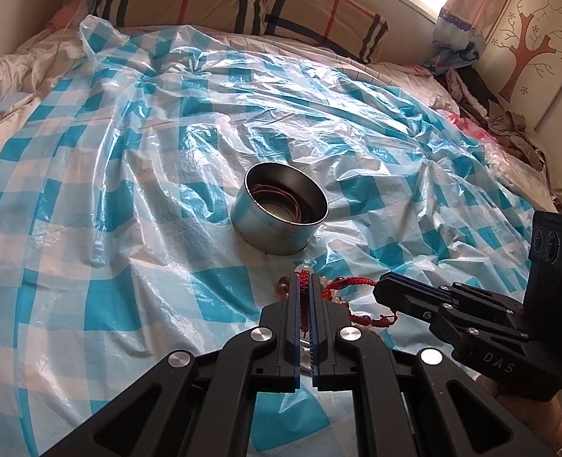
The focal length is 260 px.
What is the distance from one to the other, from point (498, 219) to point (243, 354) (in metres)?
0.648

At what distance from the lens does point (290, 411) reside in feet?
0.502

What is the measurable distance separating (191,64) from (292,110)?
12.90 inches

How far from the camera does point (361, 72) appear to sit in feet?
2.540

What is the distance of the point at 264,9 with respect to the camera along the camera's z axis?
0.722 metres

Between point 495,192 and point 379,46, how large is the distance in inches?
35.69

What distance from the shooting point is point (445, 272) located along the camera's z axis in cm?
30.9

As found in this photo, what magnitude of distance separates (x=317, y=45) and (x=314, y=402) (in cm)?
110.1

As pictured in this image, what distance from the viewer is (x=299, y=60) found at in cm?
72.0

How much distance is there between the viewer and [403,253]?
1.107 feet

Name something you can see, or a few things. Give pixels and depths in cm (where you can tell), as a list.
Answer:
- blue-checked plastic sheet (138, 177): 26.9 cm
- round metal tin (281, 211)

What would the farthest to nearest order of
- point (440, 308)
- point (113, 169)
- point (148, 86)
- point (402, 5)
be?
1. point (402, 5)
2. point (148, 86)
3. point (113, 169)
4. point (440, 308)

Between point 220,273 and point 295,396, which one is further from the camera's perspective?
point 220,273

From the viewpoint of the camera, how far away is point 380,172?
0.393 metres

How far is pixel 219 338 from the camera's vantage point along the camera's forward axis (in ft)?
0.606

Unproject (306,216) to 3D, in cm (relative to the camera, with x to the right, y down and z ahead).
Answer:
(3.0, -1.4, 31.8)

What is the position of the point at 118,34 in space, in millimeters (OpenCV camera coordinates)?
(-467, -524, 477)

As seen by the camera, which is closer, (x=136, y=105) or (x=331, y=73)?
(x=136, y=105)
